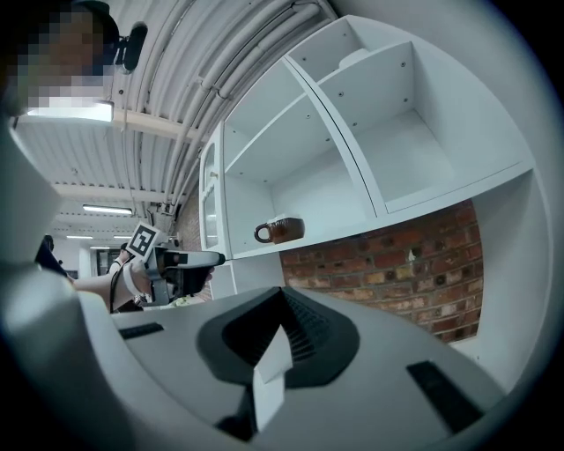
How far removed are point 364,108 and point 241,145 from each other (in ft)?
1.802

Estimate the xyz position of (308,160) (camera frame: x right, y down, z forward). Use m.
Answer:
(0.107, -0.247, 0.503)

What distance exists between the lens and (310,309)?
0.226 feet

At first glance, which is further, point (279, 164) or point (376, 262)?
point (279, 164)

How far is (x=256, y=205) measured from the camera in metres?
0.560

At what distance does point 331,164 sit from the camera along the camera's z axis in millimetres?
447

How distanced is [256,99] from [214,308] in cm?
73.3

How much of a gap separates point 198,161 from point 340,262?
196.4cm

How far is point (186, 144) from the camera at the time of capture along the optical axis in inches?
61.81

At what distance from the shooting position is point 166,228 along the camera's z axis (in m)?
3.368

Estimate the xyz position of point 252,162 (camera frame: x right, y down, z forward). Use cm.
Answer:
(-10.9, -21.7, 45.6)

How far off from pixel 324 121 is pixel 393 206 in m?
0.194

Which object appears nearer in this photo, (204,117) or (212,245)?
(212,245)

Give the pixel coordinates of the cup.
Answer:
(282, 229)

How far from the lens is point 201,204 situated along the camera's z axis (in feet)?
2.046

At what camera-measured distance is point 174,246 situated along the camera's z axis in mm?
247

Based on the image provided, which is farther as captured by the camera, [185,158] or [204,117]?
[185,158]

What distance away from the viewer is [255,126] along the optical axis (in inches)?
24.19
